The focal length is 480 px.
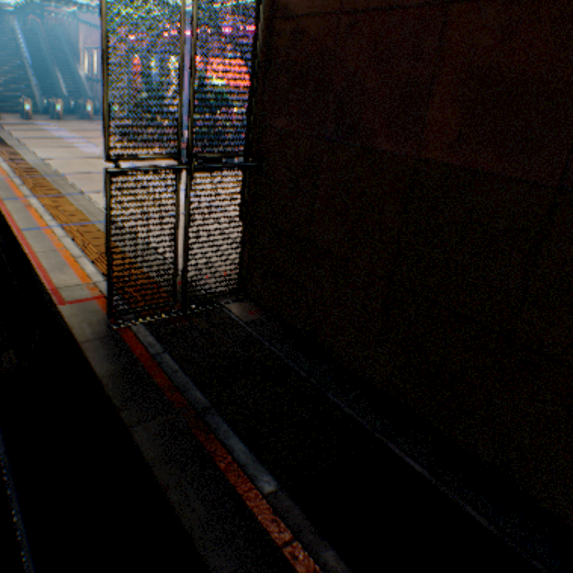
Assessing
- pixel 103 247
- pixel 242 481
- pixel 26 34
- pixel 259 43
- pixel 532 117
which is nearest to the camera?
pixel 532 117

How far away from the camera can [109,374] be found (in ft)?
20.3

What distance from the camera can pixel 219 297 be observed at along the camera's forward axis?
8.64 m

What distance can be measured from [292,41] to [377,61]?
64.3 inches

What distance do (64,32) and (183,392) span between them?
45065 mm

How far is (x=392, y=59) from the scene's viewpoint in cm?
555

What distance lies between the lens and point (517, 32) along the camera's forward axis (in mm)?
4517

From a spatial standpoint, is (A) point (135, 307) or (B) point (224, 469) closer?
(B) point (224, 469)

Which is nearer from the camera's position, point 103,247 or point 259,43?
point 259,43

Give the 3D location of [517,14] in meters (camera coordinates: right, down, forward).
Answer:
(1.99, -2.40, 4.49)

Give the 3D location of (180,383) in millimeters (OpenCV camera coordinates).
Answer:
(-1409, 1255, 6218)

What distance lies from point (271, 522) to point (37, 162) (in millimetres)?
17951

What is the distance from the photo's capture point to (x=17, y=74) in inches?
1377

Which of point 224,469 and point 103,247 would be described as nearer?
point 224,469

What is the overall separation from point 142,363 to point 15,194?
1006 cm

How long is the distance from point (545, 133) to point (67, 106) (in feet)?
125

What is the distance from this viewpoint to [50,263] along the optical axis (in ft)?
30.0

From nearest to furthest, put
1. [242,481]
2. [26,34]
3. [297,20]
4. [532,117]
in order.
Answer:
[532,117] < [242,481] < [297,20] < [26,34]

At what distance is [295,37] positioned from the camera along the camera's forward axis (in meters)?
6.67

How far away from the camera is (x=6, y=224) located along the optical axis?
1158 centimetres

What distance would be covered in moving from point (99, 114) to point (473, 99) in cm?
3702

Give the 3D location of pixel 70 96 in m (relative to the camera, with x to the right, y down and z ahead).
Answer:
(-17.88, -15.68, 36.98)

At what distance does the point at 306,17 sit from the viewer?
645cm
